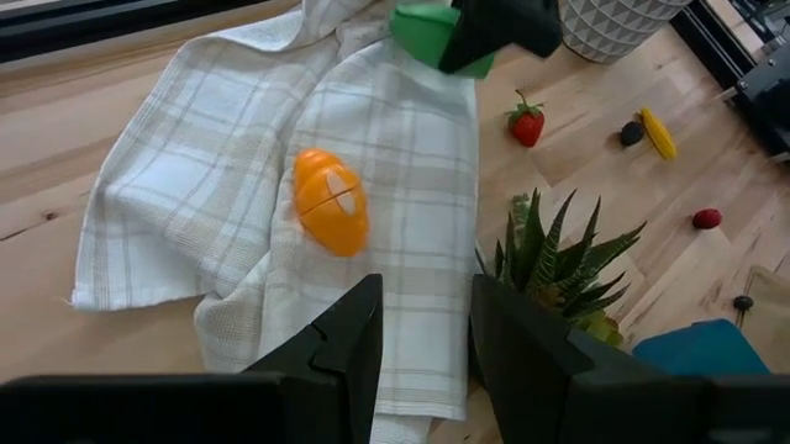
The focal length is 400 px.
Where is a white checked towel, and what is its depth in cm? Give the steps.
Position in the image: (235, 210)
Edges: (90, 201), (475, 228)
Size in the image = sqrt((475 - 90)^2 + (228 - 201)^2) = 386 px
Actual size ≈ 25.4 cm
Depth = focal length * actual size / size in the image = 400 * 25.4 / 386 = 26.3 cm
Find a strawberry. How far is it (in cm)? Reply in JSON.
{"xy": [526, 121], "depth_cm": 37.1}
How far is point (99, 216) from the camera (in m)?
0.246
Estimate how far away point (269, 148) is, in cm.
27.6
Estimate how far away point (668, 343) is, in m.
0.317
